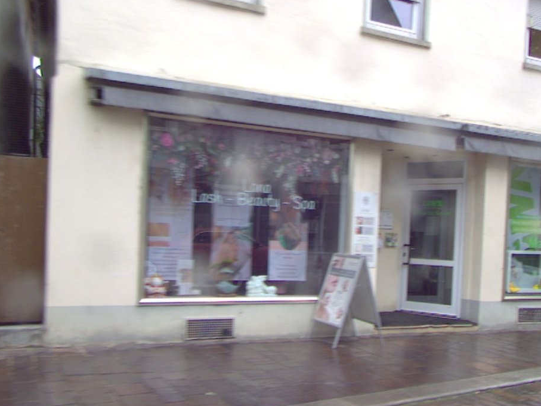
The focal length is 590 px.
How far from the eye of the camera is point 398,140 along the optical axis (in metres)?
8.82

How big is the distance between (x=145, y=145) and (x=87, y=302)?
191cm

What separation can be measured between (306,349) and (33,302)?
3444mm

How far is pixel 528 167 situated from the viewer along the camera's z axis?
10239 millimetres

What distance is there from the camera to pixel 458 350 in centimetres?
923

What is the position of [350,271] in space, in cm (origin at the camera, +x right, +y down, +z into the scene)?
(100, 83, 735)

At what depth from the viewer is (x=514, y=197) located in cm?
1001

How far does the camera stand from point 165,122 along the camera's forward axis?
7.21 m

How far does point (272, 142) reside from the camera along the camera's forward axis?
7835 millimetres

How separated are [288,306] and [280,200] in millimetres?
1511

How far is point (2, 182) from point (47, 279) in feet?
3.73

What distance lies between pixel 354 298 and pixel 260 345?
55.4 inches

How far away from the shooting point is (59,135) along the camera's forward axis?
21.3ft

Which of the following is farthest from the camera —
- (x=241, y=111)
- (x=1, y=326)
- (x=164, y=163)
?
(x=164, y=163)

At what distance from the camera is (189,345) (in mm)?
7019

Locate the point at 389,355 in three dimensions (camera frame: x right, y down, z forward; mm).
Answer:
(2014, 2484, 9844)

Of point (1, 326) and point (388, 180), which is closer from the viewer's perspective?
point (1, 326)

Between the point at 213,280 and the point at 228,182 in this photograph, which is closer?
the point at 213,280

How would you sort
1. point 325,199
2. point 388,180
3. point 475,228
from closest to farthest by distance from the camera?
point 475,228 < point 388,180 < point 325,199

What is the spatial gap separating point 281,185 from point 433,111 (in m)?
2.48

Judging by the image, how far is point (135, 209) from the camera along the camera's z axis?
22.4ft

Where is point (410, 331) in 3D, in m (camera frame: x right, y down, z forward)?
(1.99, 1.75, 8.30)

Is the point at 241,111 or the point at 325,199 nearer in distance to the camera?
the point at 241,111
